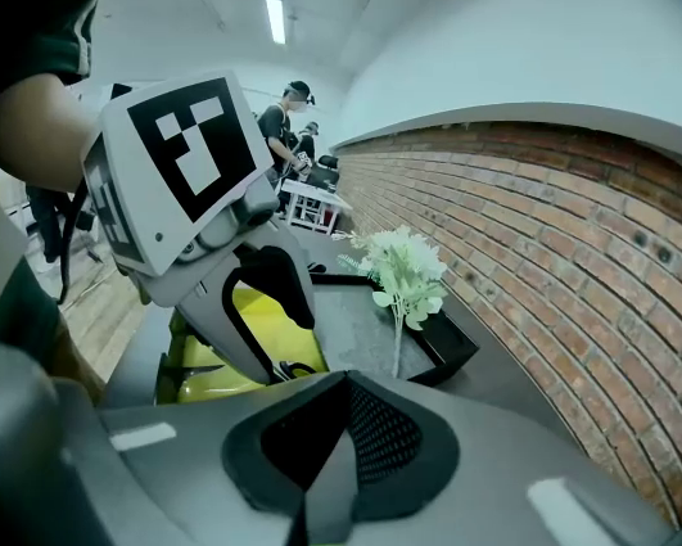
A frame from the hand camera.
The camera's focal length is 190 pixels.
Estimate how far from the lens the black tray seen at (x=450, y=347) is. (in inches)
9.9 in.

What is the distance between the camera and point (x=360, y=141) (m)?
2.176 m.

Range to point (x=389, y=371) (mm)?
203 mm.

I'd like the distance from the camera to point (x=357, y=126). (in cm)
191.7 cm.

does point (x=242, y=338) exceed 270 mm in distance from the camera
No.

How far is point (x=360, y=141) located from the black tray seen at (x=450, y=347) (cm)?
260.2 cm.

